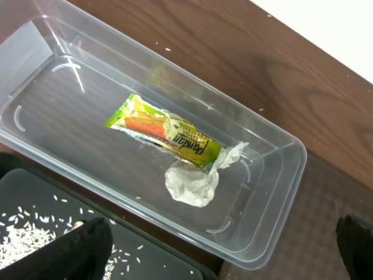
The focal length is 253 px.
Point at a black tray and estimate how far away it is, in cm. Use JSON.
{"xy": [19, 194], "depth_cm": 26.5}
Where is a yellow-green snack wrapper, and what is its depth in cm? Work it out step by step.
Location: (166, 133)
Edge pixels: (119, 108), (219, 156)
Size in pixels = √((219 − 119)² + (156 − 108)²) = 111 px
True size ≈ 13.5 cm
Distance = focal length × true size ÷ size in pixels = 253 × 13.5 ÷ 111 = 30.8 cm
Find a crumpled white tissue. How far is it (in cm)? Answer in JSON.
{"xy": [192, 185], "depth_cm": 28.5}
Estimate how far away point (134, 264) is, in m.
0.28
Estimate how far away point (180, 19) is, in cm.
38.5
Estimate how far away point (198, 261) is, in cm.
29.7
